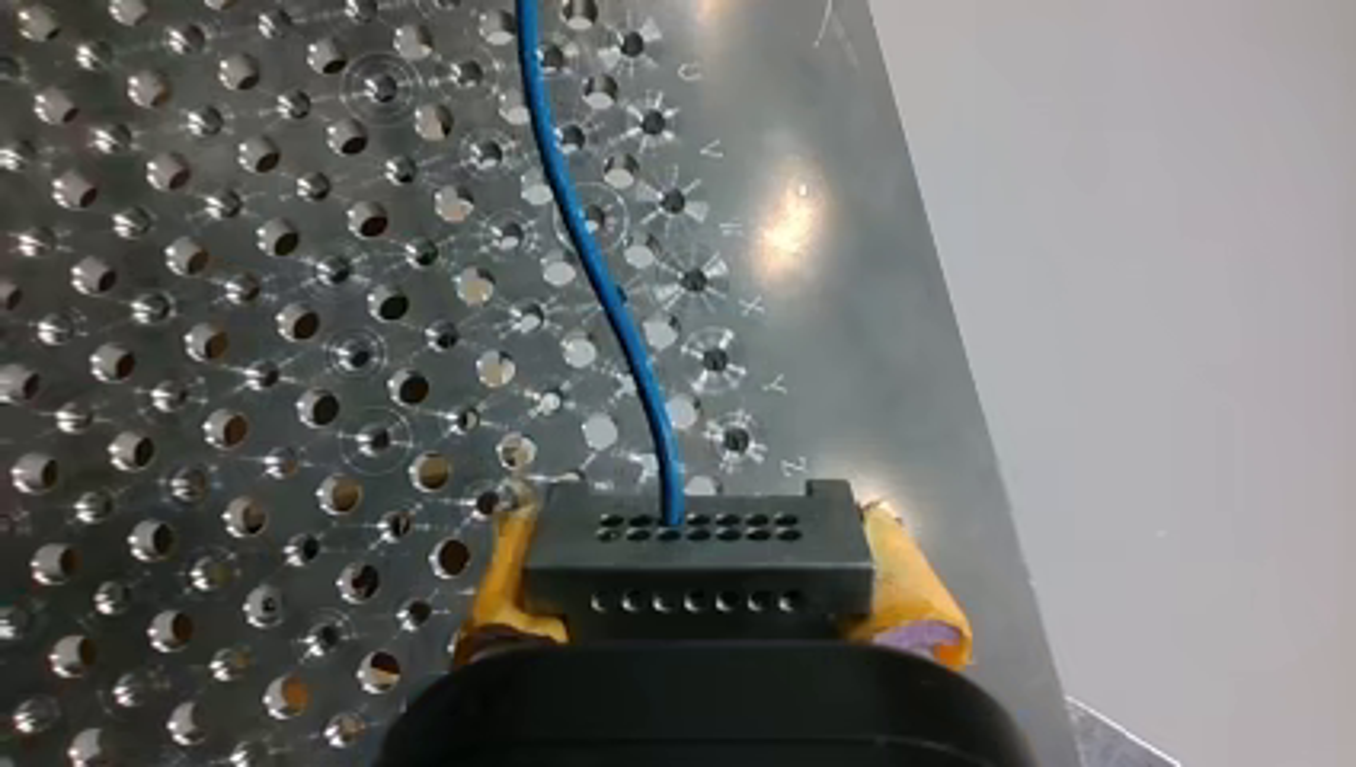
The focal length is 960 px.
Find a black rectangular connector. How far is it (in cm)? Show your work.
Position in the image: (756, 573)
Edges: (525, 563), (867, 558)
Size in pixels = sqrt((867 - 525)^2 + (563 - 558)^2) = 342 px
True size ≈ 3.9 cm
Depth = focal length * true size / size in pixels = 960 * 3.9 / 342 = 10.9 cm
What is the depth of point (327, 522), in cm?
21.4
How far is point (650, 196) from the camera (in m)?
0.23
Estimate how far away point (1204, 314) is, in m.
0.25
